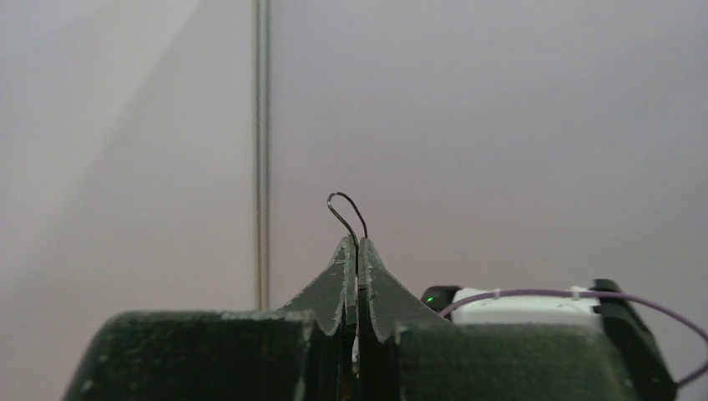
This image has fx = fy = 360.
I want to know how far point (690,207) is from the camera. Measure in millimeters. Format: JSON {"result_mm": 633}
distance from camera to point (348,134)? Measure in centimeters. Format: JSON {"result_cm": 76.0}
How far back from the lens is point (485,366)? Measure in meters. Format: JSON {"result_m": 0.032}
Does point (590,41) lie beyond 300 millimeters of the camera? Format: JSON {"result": true}
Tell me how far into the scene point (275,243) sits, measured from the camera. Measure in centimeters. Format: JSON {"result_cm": 90.0}
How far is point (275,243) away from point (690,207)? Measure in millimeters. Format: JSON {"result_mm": 844}
